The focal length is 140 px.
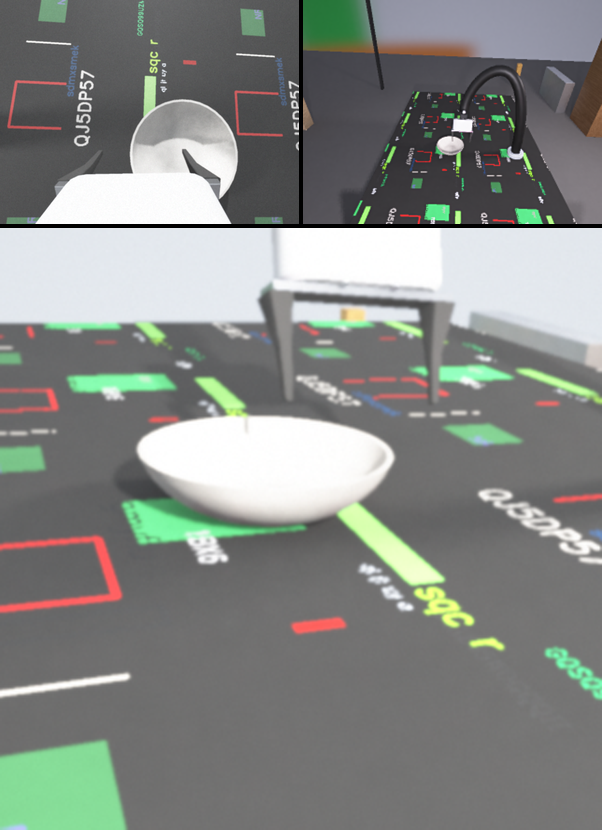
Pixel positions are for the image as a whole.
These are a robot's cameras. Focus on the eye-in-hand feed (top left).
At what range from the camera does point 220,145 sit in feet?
0.731

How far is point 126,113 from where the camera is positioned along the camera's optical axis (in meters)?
0.242

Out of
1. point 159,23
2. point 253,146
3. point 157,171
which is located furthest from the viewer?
point 159,23

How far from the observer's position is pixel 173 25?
0.270 m

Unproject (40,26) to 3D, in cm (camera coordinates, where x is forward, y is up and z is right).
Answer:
(25.4, 15.1, -19.4)

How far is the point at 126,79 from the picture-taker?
250 millimetres

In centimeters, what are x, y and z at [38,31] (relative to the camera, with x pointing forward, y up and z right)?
(25.3, 14.3, -19.6)

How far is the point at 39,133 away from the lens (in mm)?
229

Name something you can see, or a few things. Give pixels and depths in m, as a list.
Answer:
- bowl (188, 133): 0.239 m

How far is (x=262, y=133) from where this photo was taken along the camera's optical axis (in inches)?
9.85

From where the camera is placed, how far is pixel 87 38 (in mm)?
256

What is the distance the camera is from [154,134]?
9.14 inches

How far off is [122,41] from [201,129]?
8.20 inches

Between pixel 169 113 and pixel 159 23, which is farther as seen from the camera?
pixel 159 23

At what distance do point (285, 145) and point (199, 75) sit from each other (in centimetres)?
19.3

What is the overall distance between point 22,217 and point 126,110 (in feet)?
0.716

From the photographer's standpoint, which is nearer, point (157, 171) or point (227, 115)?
point (157, 171)

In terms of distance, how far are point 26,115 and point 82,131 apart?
0.305 ft
